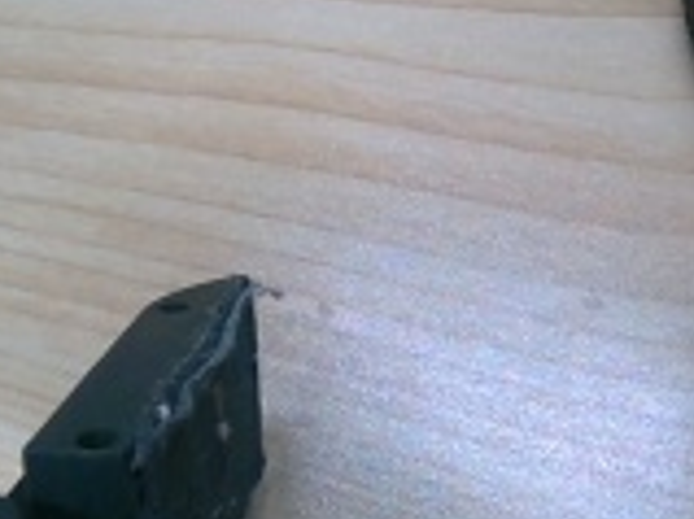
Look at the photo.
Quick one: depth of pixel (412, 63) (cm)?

Around 13.9 centimeters.

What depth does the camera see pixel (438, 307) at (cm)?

Looks like 11.8 centimeters.

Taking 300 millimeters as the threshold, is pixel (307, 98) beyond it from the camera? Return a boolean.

False

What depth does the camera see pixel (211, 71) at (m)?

0.141 meters or so.

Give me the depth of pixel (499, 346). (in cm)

Somewhere near 11.4 centimeters.

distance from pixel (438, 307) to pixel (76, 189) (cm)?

Best guess: 5.2 centimeters.

